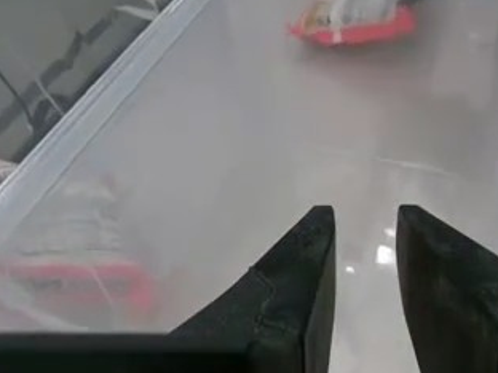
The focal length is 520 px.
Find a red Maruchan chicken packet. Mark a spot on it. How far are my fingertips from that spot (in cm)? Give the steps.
Where the fingertips would meet: pixel (368, 237), depth ≈ 11.0 cm
Red Maruchan chicken packet: pixel (356, 15), depth ≈ 32.2 cm
Forward = object depth - fingertip depth = 32.2 - 11.0 = 21.2 cm
Right of the fingertips ≈ 1.3 cm
Down from the fingertips ≈ -10.1 cm
Straight-line distance = √(forward² + right² + down²) = √(21.2² + 1.3² + (-10.1)²) = 23.5 cm
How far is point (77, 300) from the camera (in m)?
0.257
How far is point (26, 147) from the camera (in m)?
0.385
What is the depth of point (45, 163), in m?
0.195
